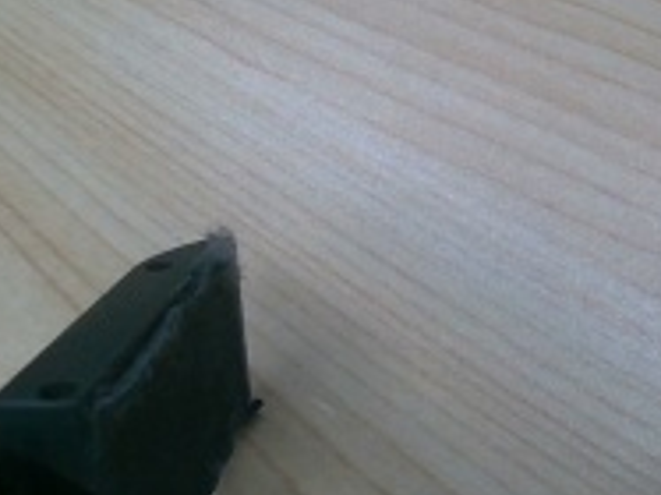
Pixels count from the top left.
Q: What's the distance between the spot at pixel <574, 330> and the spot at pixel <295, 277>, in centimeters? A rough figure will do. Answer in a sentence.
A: Between the spot at pixel <574, 330> and the spot at pixel <295, 277>, the distance is 4 cm.
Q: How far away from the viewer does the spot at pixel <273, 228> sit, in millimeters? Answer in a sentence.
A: From where the picture was taken, the spot at pixel <273, 228> is about 128 mm away.
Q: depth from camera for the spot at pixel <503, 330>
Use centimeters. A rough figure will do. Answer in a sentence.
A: The estimated depth of the spot at pixel <503, 330> from the camera is 11 cm.
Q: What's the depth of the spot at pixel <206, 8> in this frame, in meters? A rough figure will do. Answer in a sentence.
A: The spot at pixel <206, 8> sits 0.15 m from the camera.
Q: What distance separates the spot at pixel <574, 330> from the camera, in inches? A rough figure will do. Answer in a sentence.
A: From the viewpoint of this photo, the spot at pixel <574, 330> is 4 in away.
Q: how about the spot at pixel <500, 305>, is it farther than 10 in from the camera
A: no
